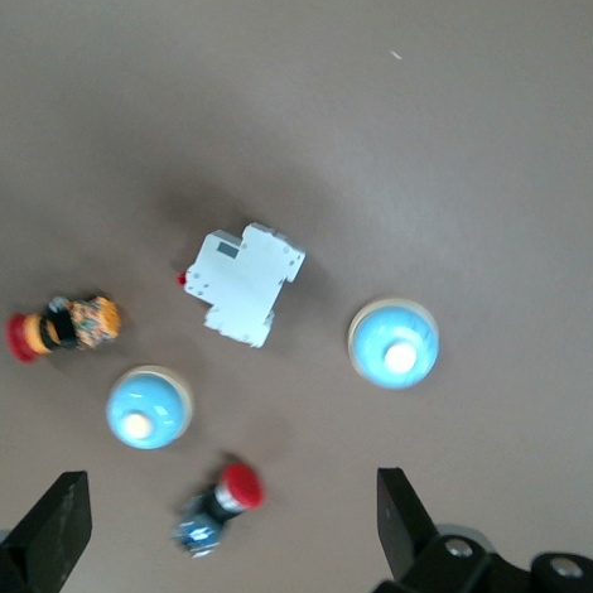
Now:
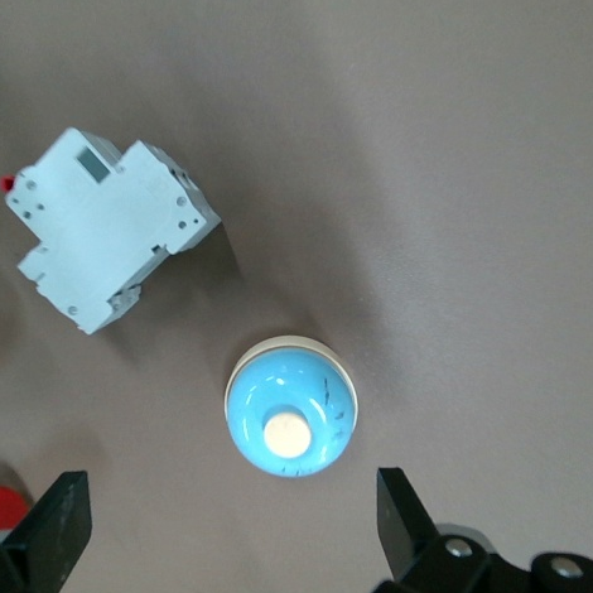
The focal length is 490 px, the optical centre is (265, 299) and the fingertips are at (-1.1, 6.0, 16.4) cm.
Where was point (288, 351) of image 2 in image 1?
[378, 311]
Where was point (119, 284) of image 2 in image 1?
[267, 311]
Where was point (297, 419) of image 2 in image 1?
[403, 344]
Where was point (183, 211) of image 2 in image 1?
[289, 255]
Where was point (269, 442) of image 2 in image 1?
[390, 366]
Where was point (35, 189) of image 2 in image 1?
[200, 277]
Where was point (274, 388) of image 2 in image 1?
[381, 333]
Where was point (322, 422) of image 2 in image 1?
[418, 341]
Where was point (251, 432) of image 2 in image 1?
[377, 366]
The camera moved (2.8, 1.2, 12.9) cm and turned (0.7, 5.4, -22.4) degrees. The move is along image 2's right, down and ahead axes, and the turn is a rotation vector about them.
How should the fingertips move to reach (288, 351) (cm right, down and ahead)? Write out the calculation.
In image 1: (378, 311)
Lens distortion: small
With the camera's turn undone = (378, 311) rotated by (-0.7, -5.4, 22.4) degrees = (318, 349)
Shift in x = 318 - 288 = 30 px
Pixels from centre = 318 - 265 = 53 px
Depth = (focal length · move right - pixels from centre · move ahead) / shift = (490 · 2.8 - 53 · 12.9) / 30 = (1372 - 683.7) / 30 = 688.3 / 30 = 22.9 cm
Right of the camera = (x - centre x) · depth / focal length = (288 - 265) · 22.9 / 490 = 1.1 cm
Down from the camera = (y - centre y) · depth / focal length = (351 - 299) · 22.9 / 490 = 2.4 cm
From the fingertips = (right, down, depth) - fingertips = (1.1, 2.4, 22.9) - (-1.1, 6.0, 16.4) = (2.2, -3.6, 6.5) cm
Is that point where the fingertips would close? no
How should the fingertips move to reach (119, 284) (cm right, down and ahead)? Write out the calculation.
In image 1: (267, 311)
Lens distortion: small
With the camera's turn undone = (267, 311) rotated by (-0.7, -5.4, 22.4) degrees = (216, 308)
Shift in x = 216 - 119 = 97 px
Pixels from centre = 216 - 265 = -49 px
Depth = (focal length · move right - pixels from centre · move ahead) / shift = (490 · 2.8 - (-49) · 12.9) / 97 = (1372 - (-632.1)) / 97 = 2004.1 / 97 = 20.7 cm
Right of the camera = (x - centre x) · depth / focal length = (119 - 265) · 20.7 / 490 = -6.2 cm
Down from the camera = (y - centre y) · depth / focal length = (284 - 299) · 20.7 / 490 = -0.6 cm
From the fingertips = (right, down, depth) - fingertips = (-6.2, -0.6, 20.7) - (-1.1, 6.0, 16.4) = (-5.1, -6.6, 4.3) cm
Is that point where the fingertips would close? no
